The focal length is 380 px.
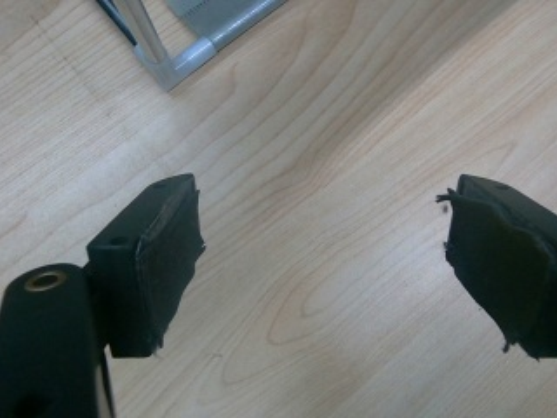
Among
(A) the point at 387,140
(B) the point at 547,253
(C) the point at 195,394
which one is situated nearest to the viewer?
(B) the point at 547,253

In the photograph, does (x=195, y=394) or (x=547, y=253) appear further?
(x=195, y=394)

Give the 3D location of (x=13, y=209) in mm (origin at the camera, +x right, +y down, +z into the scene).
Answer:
(-136, 0, 200)

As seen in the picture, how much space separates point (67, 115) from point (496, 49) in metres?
0.247

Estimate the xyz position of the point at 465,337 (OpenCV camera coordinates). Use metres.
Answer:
(0.098, 0.067, 0.192)

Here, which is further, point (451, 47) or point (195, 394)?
point (451, 47)

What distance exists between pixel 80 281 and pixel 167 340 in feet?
0.426

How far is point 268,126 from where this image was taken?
0.681ft

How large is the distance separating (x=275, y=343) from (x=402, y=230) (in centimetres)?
8.9

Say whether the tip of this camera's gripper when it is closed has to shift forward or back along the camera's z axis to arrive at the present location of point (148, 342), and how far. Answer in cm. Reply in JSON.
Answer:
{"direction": "back", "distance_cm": 2.8}

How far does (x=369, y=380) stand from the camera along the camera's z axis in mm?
189

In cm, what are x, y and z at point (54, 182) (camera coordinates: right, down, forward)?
(-11.6, -1.4, 20.2)

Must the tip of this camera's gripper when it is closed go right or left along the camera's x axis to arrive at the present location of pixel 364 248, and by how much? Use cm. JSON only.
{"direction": "right", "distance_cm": 3.5}

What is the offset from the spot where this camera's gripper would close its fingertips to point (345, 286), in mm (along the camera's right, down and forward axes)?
(24, 45, 88)

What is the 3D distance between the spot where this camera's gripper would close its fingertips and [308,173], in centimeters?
9.8

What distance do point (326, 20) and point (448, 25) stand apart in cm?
7.3

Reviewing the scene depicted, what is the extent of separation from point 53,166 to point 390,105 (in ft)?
0.607

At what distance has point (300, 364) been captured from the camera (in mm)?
189

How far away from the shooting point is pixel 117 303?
7.7 cm

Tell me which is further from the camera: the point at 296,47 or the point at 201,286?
the point at 296,47

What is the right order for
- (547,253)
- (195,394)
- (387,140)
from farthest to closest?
(387,140) → (195,394) → (547,253)

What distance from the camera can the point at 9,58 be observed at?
21.3cm

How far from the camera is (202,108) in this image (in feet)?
0.685

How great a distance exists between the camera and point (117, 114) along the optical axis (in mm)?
208

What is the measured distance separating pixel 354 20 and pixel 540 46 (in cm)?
11.4

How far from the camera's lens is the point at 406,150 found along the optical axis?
20.6 centimetres

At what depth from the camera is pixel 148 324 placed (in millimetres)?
78
